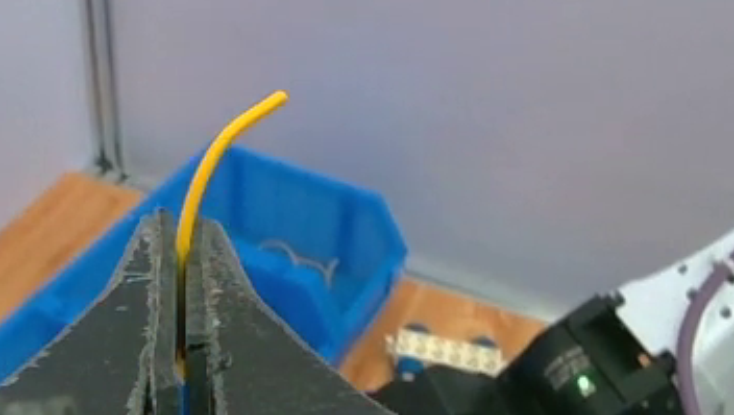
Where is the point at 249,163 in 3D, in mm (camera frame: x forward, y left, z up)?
(990, 131, 48)

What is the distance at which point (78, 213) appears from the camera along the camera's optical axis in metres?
1.05

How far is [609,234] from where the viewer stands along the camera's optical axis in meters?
1.01

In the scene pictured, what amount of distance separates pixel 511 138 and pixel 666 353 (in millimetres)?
486

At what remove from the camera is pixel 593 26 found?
88.7cm

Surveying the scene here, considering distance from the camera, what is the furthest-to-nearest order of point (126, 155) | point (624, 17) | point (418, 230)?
point (126, 155), point (418, 230), point (624, 17)

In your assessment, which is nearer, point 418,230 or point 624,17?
point 624,17

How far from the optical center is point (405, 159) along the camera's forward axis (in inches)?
40.78

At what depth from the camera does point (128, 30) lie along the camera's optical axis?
106.2 cm

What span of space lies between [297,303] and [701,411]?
1.307 ft

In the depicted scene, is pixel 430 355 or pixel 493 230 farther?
pixel 493 230

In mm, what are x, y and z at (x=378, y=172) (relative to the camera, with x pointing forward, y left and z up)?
(1057, -9, 42)

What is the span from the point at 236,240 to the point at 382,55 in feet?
0.89

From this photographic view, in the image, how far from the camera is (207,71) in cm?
105.9

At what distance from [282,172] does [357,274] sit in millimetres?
136

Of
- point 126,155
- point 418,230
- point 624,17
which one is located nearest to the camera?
point 624,17

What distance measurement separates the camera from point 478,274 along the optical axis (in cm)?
108.8

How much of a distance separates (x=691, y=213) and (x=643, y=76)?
0.508 ft

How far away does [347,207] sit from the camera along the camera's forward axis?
3.158 ft

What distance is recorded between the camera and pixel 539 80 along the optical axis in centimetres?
93.5

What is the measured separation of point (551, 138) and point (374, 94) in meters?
0.19

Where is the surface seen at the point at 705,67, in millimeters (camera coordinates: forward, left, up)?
(879, -300, 129)
